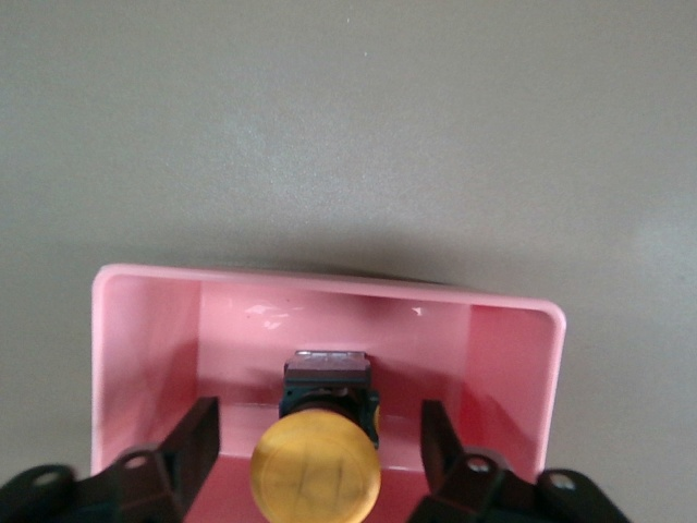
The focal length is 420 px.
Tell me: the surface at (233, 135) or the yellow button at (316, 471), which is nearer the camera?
The yellow button at (316, 471).
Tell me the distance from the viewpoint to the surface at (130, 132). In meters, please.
0.191 m.
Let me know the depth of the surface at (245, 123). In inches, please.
7.5 in.
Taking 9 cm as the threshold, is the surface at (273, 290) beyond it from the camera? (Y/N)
Y.
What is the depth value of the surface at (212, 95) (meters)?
0.189 m.
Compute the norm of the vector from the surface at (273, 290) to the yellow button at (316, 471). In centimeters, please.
9.3 cm.
